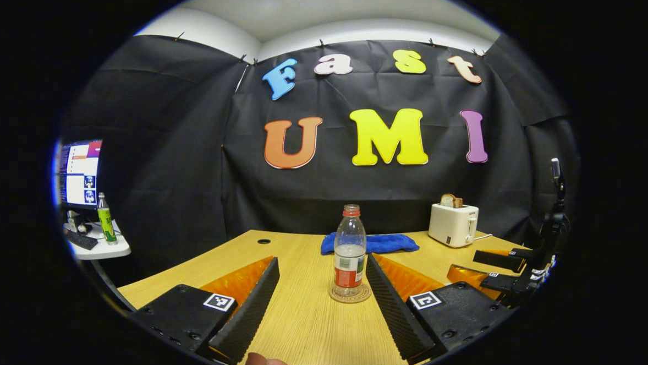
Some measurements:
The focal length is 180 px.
The picture puts the spot at pixel x=222, y=298 at a depth of 5.9 cm.
The picture puts the white toaster near x=452, y=224 at a depth of 44.7 cm.
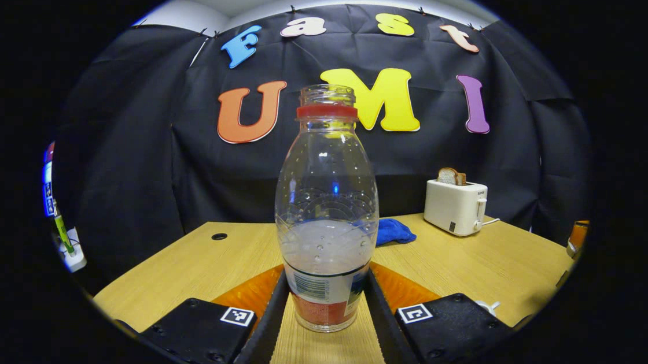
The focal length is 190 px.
The picture puts the spot at pixel x=378, y=148 at a depth of 57.3 cm.
The picture puts the spot at pixel x=459, y=207 at a depth of 36.8 cm.
